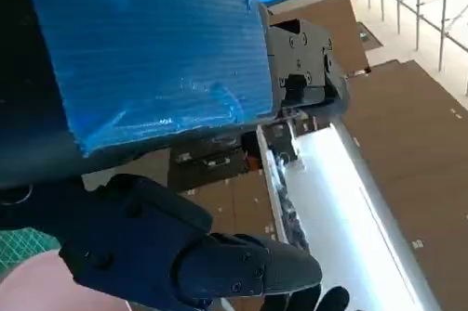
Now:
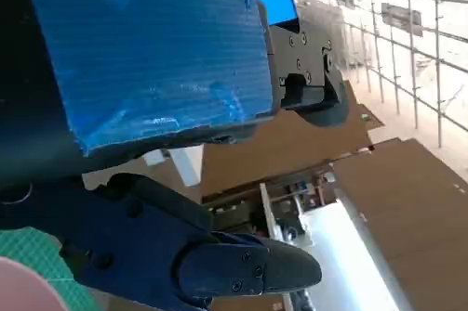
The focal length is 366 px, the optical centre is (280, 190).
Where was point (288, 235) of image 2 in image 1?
[281, 160]
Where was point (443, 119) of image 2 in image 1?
[446, 39]
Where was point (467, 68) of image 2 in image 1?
out of view
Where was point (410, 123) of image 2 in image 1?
[411, 43]
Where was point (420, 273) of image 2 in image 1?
[410, 199]
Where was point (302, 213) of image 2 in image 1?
[295, 138]
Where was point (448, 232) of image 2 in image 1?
[442, 159]
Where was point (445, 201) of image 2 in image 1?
[441, 128]
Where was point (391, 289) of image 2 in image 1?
[381, 214]
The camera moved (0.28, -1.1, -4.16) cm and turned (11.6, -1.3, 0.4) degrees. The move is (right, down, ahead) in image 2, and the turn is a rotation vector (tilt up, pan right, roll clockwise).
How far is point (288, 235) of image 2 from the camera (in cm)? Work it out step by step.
Match in image 1: (281, 160)
Lens distortion: small
With the camera's turn undone = (281, 160) rotated by (-11.6, 1.3, -0.4) degrees = (289, 234)
Parallax in x = 289 - 288 = 1 px, too small to triangulate
Depth by eye ~ 353.1 cm
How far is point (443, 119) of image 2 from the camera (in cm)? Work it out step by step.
Match in image 1: (446, 39)
Lens distortion: small
With the camera's turn undone = (446, 39) rotated by (-11.6, 1.3, -0.4) degrees = (445, 118)
Parallax in x = 445 - 443 = 2 px, too small to triangulate
Depth by eye ~ 417.6 cm
